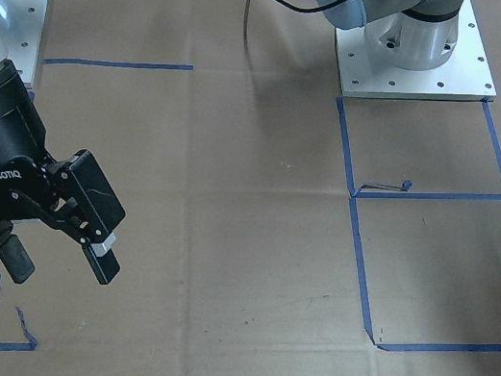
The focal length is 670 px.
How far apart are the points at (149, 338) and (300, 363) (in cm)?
19.6
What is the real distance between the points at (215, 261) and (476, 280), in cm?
36.1
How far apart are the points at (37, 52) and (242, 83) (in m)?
0.34
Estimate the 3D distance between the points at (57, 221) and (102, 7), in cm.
78.2
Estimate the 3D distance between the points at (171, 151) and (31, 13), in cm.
36.9
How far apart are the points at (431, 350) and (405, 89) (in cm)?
44.4
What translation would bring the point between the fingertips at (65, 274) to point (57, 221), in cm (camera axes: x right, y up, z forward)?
1.0, 4.1, -6.2
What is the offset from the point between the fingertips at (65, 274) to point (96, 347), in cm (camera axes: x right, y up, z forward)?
-3.7, -10.4, 29.6
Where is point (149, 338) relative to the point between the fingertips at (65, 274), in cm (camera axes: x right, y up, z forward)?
2.8, -9.4, 30.9
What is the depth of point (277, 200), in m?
0.97
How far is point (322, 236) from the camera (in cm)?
94.8
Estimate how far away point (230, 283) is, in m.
0.90
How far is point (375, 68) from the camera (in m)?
1.09
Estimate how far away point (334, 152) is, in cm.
102.2
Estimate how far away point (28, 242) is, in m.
0.92
